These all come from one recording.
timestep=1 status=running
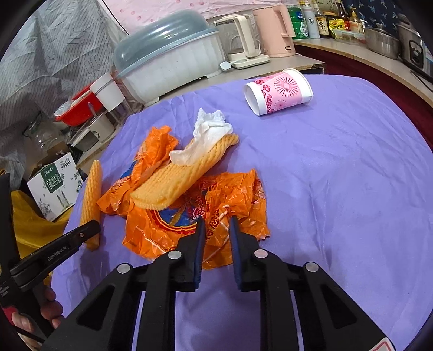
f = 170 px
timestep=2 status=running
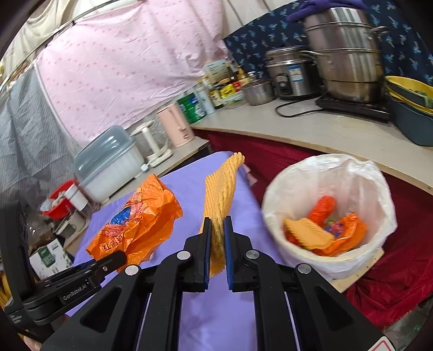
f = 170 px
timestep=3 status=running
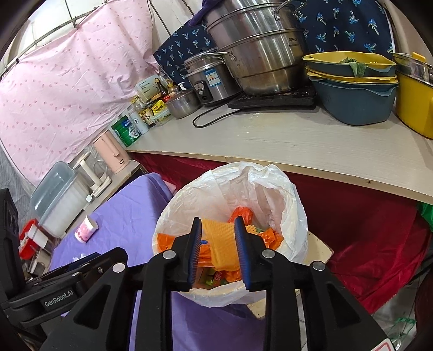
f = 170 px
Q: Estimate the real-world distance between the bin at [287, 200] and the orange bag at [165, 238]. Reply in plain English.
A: Straight line: 20.9 centimetres.
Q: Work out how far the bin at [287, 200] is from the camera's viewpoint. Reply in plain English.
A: It's 22.5 centimetres away.
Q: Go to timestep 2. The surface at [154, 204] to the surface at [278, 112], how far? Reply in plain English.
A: 59.2 centimetres
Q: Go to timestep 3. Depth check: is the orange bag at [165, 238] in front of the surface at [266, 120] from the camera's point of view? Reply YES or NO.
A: YES
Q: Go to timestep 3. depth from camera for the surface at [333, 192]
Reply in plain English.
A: That's 23.5 centimetres.
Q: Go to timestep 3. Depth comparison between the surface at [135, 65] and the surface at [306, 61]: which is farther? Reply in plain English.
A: My answer is the surface at [135, 65].
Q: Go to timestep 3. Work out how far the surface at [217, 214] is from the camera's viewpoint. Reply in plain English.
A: I'd say 39.2 centimetres.
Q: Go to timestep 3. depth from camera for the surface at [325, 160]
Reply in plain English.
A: 22.6 centimetres, roughly.
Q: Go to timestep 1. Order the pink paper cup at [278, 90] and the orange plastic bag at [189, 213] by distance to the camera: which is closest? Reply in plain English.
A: Closer: the orange plastic bag
